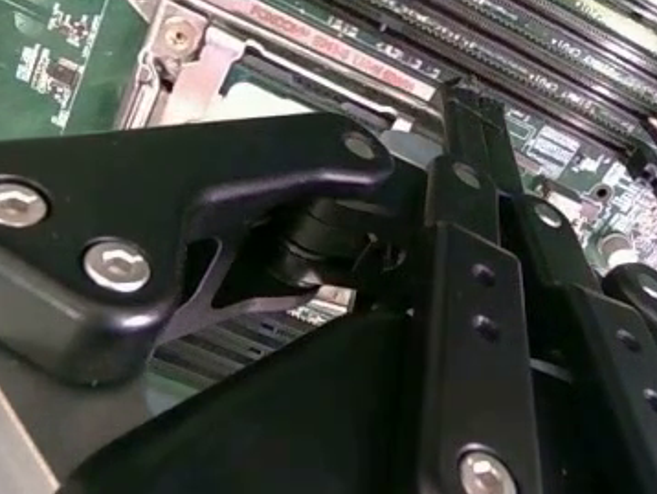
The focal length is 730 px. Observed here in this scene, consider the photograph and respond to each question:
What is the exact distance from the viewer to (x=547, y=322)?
0.336 ft

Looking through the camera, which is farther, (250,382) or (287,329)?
(287,329)

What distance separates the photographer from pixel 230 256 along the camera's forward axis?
106 mm

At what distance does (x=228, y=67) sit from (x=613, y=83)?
9.2cm

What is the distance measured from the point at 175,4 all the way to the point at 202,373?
115 mm

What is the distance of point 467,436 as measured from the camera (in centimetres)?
7.0

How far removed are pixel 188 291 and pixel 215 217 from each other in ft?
0.039

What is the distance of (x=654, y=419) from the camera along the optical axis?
0.081 metres

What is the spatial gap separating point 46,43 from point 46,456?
135mm

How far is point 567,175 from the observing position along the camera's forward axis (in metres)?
0.184

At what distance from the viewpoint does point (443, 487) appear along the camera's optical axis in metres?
0.064

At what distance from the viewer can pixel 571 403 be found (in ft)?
0.296

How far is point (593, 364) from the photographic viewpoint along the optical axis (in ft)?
0.290

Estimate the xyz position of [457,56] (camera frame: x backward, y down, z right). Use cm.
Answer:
(-16.8, -4.5, 3.1)

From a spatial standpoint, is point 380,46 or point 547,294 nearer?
point 547,294

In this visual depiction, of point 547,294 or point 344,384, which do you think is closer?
point 344,384

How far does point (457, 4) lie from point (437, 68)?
17 mm

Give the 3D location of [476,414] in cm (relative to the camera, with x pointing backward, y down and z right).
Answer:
(-7.3, 1.6, 1.5)

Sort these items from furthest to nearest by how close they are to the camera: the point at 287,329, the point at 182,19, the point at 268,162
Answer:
the point at 287,329 > the point at 182,19 > the point at 268,162

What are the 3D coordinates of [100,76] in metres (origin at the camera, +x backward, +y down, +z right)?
(-0.183, -0.042, -0.056)

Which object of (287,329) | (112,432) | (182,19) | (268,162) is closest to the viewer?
(112,432)

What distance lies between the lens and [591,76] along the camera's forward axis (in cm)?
16.6

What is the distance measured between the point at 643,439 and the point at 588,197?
12.0cm
